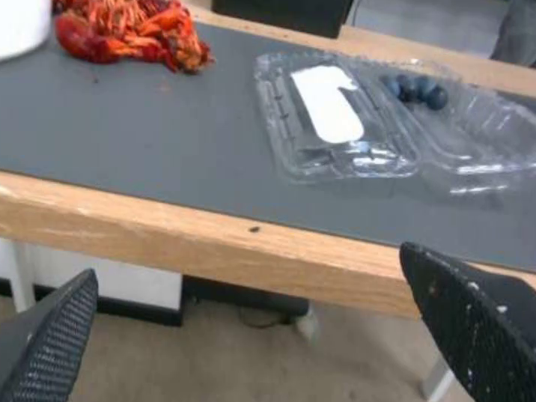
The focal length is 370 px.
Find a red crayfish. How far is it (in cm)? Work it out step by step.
Pixel: (105, 24)
Opposite edges: (59, 14), (195, 29)
Span in pixels = √((195 − 59)² + (29 − 14)²) = 137 px
Physical span ≈ 12.9 cm
Distance = focal length × physical span ÷ span in pixels = 370 × 12.9 ÷ 137 = 34.8 cm
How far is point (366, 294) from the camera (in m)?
0.205
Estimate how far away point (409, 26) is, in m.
2.738
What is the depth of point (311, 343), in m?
1.206
